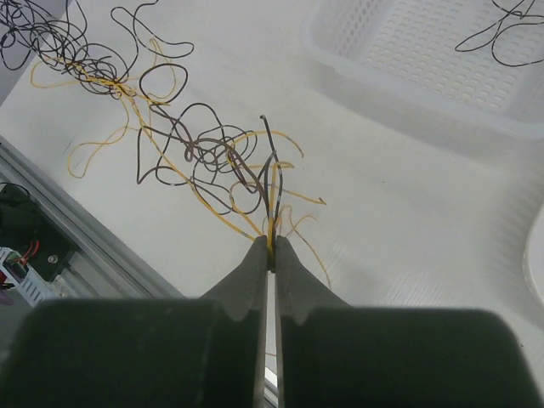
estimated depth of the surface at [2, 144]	24 inches
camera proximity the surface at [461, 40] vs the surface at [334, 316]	the surface at [334, 316]
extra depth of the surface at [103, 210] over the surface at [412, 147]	4 inches
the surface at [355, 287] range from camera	15 inches
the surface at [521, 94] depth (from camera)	14 inches
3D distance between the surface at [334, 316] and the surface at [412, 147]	16 inches
